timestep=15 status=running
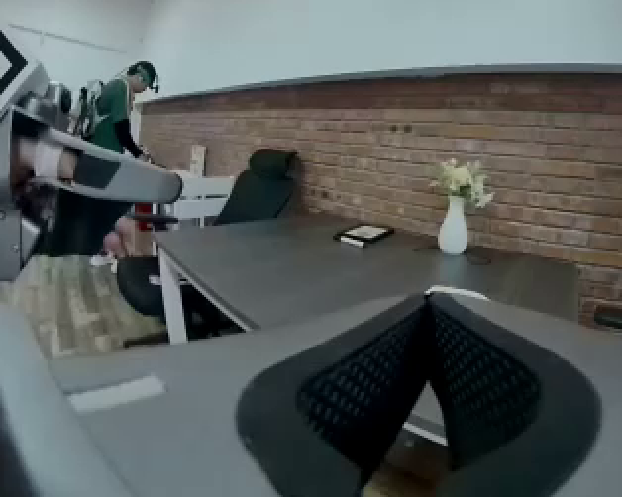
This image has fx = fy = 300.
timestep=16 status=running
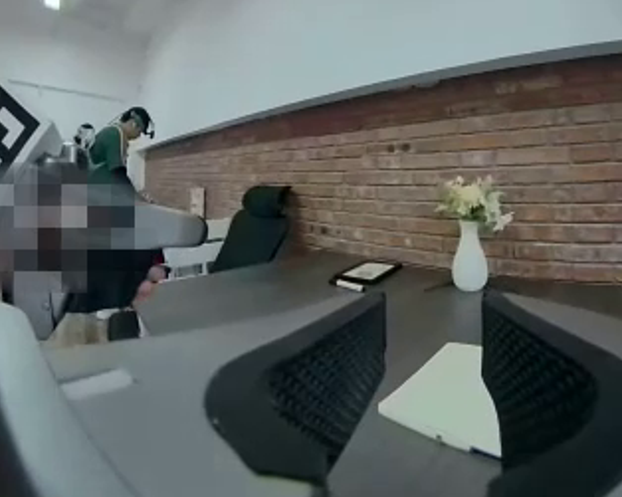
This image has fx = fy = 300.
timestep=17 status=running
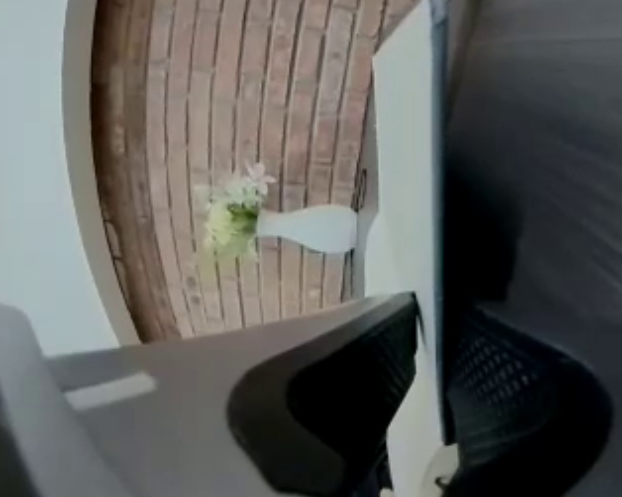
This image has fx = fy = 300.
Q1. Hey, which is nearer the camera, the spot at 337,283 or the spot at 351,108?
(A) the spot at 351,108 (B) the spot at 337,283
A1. A

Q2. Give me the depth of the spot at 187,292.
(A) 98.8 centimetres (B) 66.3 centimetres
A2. A

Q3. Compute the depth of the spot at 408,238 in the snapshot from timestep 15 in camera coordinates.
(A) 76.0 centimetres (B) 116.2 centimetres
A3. B

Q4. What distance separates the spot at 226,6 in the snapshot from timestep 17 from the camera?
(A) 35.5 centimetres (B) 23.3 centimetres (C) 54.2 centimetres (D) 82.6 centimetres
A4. C

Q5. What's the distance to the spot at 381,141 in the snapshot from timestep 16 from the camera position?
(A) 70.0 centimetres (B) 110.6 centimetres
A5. B

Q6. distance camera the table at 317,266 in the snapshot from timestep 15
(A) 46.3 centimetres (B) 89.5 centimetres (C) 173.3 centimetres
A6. B

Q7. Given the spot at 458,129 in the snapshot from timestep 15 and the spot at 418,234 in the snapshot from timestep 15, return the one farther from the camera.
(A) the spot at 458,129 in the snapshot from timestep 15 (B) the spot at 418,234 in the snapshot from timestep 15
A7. B

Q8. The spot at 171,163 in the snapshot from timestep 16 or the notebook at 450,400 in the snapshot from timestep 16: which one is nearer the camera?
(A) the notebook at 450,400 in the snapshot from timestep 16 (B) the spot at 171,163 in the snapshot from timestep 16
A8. A

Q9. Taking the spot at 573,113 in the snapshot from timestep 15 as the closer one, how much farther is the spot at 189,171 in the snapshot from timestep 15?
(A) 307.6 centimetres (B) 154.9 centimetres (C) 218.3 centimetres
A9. C

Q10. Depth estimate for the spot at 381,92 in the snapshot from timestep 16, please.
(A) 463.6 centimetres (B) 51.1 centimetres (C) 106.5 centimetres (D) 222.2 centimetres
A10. C

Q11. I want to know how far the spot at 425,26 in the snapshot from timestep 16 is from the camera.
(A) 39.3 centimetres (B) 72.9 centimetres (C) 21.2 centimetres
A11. B

